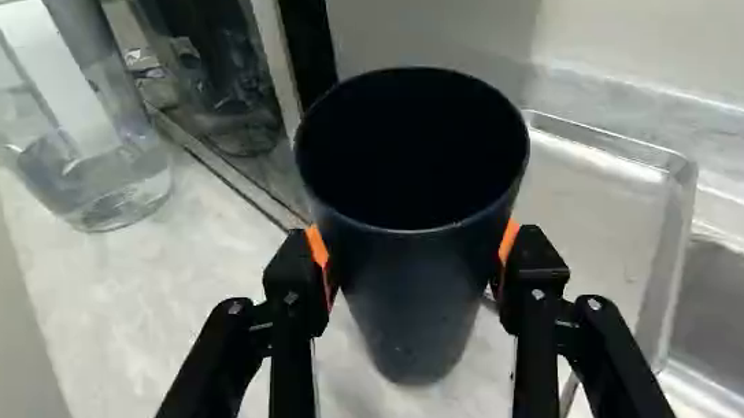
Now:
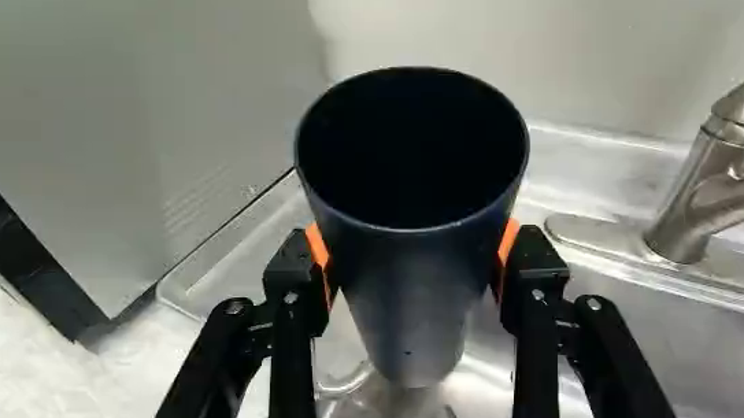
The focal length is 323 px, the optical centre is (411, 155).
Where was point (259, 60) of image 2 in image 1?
[510, 11]
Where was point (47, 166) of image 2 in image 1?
hidden
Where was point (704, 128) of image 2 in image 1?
out of view
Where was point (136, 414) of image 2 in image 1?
hidden
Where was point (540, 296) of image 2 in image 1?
on the gripper
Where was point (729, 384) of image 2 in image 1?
out of view
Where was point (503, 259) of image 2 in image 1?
on the gripper
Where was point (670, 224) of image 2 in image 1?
out of view
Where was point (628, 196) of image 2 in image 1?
out of view
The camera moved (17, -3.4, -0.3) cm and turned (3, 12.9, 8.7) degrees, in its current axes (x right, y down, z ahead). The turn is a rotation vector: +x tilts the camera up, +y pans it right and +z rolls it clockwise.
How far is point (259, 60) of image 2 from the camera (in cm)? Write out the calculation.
Same point in image 1: (510, 11)
Lens distortion: small
Without the rotation = (510, 11) rotated by (-3, -12.9, -8.7) degrees = (413, 28)
Parallax in x = 413 - 259 = 154 px
Pixels from centre = 413 - 411 = 2 px
Depth = (focal length * move right - pixels from centre * move ahead) / parallax = (323 * 17 - 2 * (-0.3)) / 154 = (5491 - (-0.6)) / 154 = 5491.6 / 154 = 35.7 cm
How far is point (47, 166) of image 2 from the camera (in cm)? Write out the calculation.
Same point in image 1: hidden, so can't triangulate
Estimated depth ~ 21.1 cm
